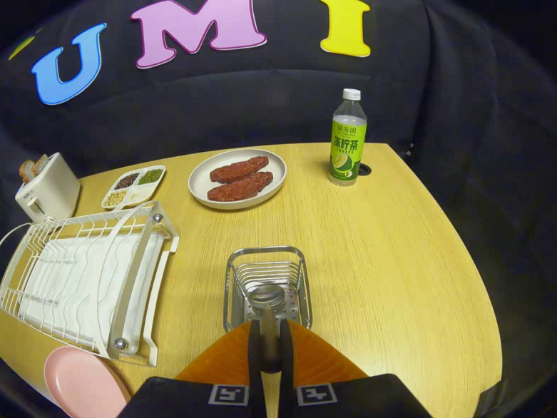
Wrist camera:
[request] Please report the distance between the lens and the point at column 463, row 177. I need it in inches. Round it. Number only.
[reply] 24
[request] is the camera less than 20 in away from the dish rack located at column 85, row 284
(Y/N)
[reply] Y.
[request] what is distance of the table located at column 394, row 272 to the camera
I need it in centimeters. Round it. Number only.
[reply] 30
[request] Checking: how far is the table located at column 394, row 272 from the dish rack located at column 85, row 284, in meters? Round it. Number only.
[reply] 0.51
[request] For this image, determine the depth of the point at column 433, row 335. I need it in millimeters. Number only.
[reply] 214
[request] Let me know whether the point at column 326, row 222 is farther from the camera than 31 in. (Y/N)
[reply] N.
